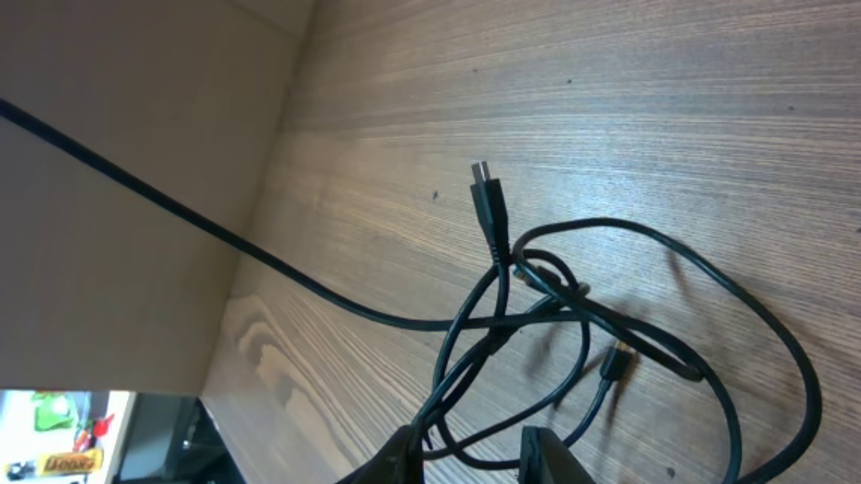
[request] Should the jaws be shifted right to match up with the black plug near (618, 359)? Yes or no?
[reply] yes
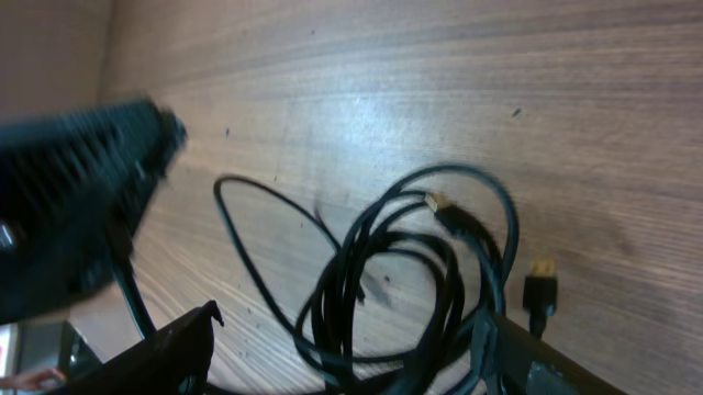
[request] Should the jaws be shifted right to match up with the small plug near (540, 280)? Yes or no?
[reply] yes
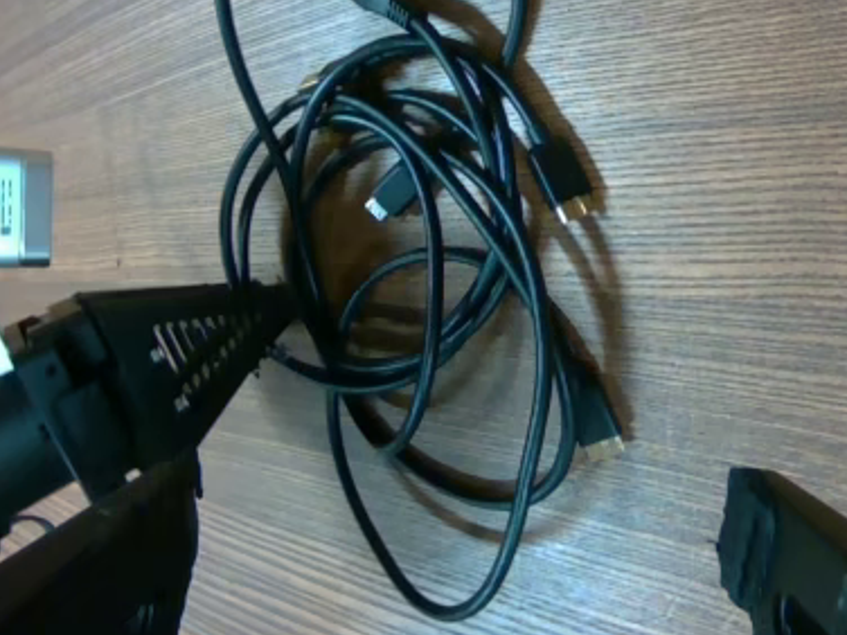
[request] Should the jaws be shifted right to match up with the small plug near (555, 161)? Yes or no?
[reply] yes
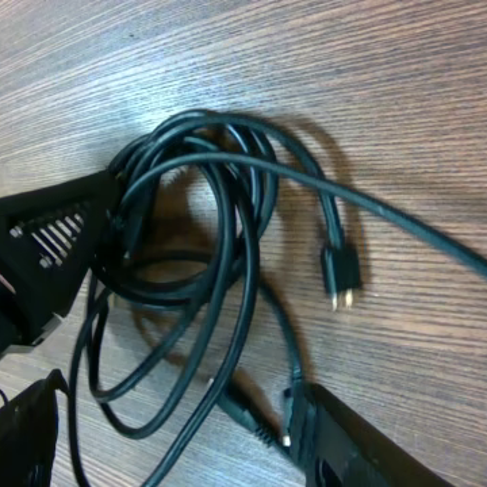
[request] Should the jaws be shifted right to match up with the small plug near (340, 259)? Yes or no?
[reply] yes
